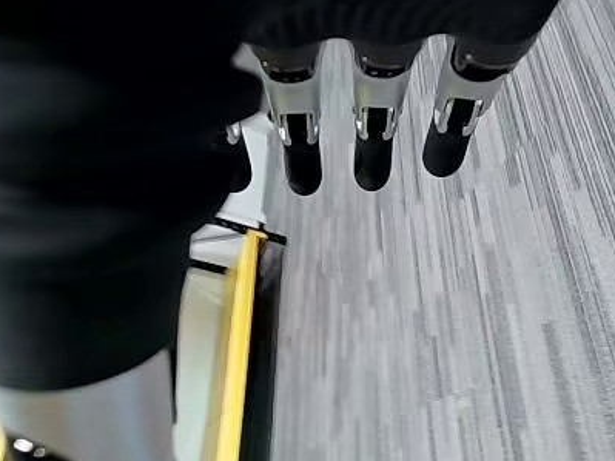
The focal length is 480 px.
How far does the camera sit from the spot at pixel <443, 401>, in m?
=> 0.758 metres
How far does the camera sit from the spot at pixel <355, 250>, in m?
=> 1.179 metres
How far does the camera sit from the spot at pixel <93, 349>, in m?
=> 0.068 metres
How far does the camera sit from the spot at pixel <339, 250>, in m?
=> 1.257 metres
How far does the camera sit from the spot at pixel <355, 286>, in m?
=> 1.133 metres
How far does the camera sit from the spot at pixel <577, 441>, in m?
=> 0.528 metres
